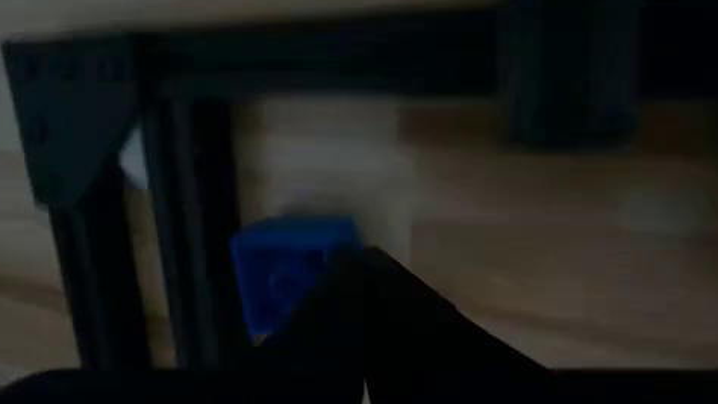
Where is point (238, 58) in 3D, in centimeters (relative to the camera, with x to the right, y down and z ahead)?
(-3.2, -3.8, 12.5)

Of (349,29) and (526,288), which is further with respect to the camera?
(526,288)

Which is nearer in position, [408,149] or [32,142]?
[408,149]

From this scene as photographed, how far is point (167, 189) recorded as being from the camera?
0.148 m

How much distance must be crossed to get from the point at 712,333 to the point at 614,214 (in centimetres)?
3.6

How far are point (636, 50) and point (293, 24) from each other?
0.072 metres

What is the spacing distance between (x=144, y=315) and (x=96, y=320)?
2.0 centimetres

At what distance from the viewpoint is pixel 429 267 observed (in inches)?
5.73

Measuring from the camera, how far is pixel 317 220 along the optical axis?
0.498 feet

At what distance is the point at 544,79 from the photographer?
9.2 cm

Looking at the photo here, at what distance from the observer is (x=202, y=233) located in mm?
149

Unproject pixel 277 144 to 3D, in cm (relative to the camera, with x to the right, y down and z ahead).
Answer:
(-2.6, -1.8, 15.2)

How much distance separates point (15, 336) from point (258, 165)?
0.633 ft

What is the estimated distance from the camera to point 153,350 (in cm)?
20.3

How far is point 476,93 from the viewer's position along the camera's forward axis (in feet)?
0.353

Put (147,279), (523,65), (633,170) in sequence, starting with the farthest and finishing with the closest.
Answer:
1. (147,279)
2. (633,170)
3. (523,65)

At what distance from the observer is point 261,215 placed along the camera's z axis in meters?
0.163

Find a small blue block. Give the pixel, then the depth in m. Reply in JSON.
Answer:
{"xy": [284, 267], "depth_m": 0.140}
